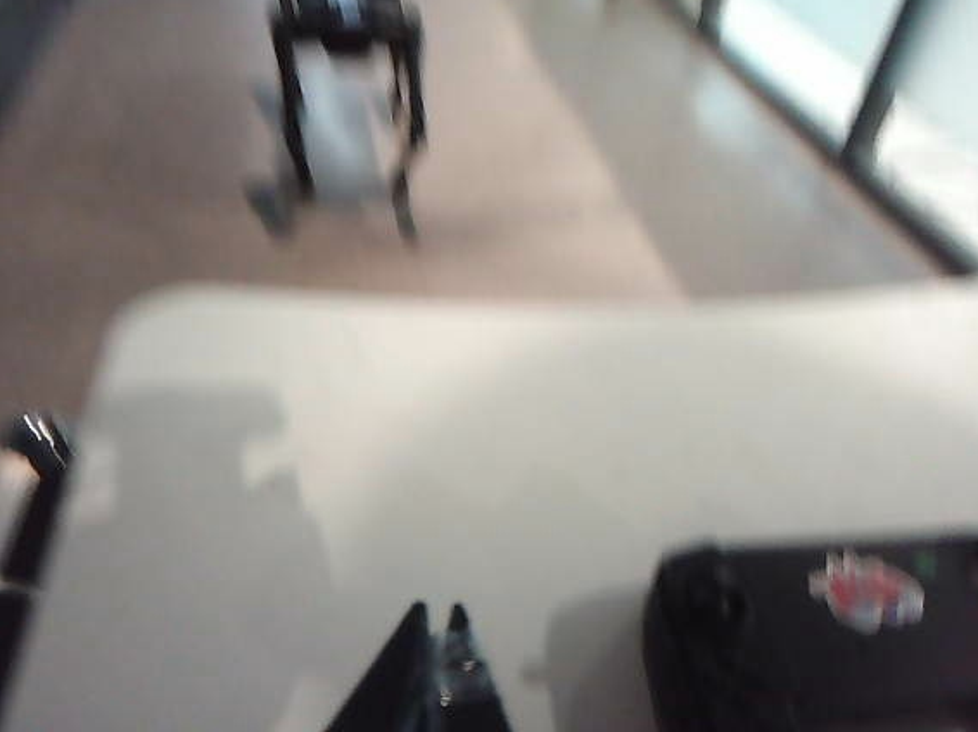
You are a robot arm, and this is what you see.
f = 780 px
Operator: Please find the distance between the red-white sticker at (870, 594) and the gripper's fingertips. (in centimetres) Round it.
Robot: Roughly 32 centimetres
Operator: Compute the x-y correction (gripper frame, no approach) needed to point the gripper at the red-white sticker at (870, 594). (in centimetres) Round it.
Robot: 17 centimetres to the right and 20 centimetres down
